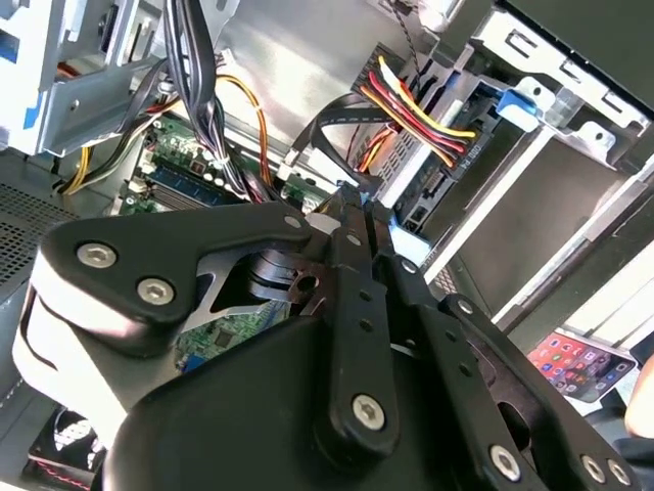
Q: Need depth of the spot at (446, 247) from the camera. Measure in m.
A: 0.202
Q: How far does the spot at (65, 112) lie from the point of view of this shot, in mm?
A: 180
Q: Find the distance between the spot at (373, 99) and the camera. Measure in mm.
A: 181
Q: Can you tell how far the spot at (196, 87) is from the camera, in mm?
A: 201
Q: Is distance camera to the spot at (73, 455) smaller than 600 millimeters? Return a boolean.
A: true
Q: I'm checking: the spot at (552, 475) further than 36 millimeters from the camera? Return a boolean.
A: true
